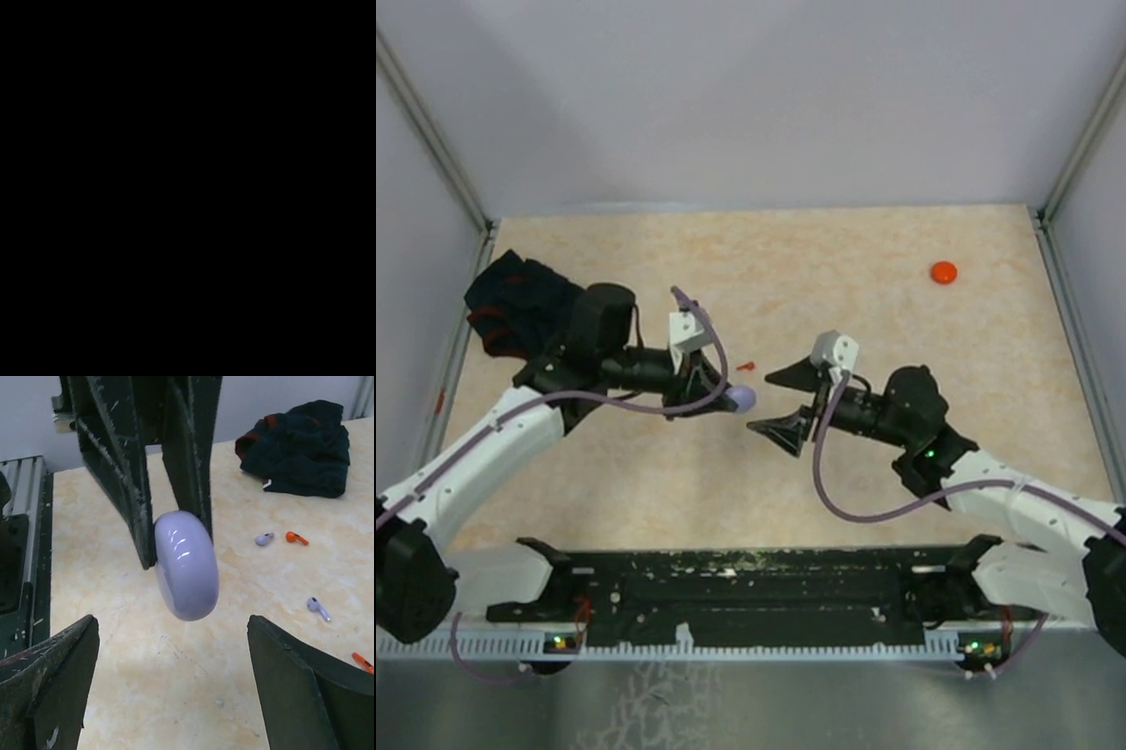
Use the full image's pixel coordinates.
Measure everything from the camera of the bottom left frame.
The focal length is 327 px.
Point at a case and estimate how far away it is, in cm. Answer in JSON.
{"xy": [186, 576], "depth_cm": 12.5}
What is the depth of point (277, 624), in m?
0.372
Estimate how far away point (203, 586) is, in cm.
12.7
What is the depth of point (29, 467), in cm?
64.6
